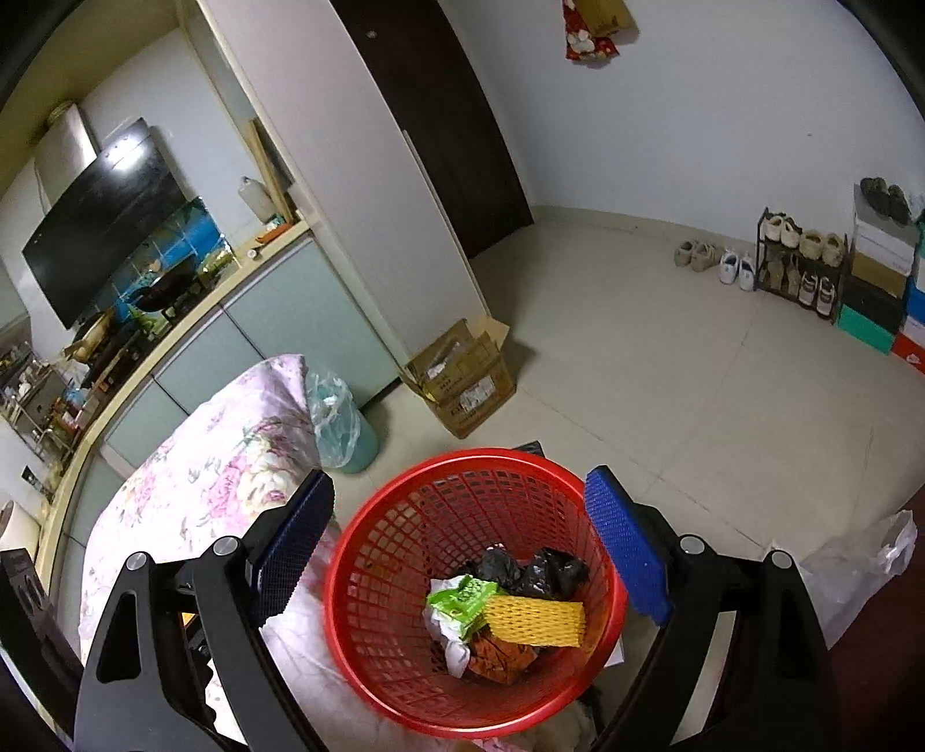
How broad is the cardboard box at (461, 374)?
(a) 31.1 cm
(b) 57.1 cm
(a) 31.1 cm
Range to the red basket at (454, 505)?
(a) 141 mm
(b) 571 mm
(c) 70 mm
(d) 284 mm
(d) 284 mm
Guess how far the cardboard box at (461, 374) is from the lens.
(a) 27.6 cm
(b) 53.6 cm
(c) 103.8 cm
(c) 103.8 cm
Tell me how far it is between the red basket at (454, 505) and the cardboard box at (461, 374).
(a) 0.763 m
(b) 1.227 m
(a) 0.763 m
